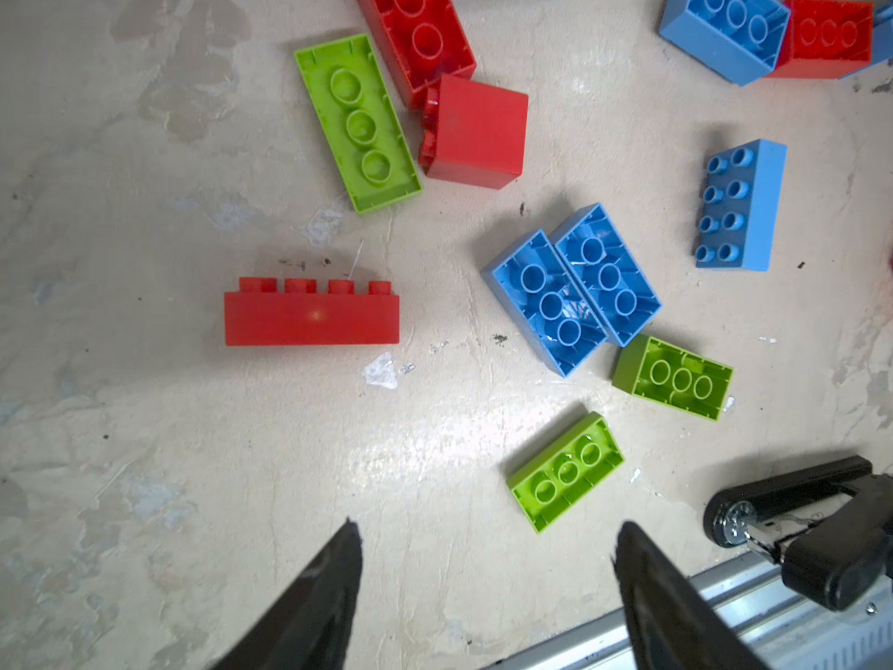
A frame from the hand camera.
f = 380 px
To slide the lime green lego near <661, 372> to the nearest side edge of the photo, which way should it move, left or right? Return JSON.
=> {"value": "right"}
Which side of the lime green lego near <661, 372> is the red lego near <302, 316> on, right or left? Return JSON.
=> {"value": "left"}
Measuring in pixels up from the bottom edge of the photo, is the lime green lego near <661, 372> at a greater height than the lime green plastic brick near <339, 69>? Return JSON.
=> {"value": "no"}
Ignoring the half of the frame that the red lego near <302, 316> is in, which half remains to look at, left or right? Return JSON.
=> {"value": "right"}
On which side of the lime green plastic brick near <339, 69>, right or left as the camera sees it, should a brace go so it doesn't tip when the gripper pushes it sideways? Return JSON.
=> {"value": "left"}
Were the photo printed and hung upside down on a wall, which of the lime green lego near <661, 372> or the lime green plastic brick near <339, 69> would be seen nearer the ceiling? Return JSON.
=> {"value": "the lime green lego"}
